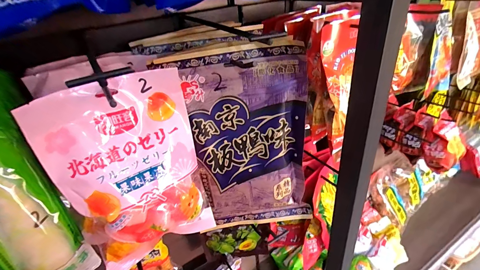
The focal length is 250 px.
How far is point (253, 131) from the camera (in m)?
0.329
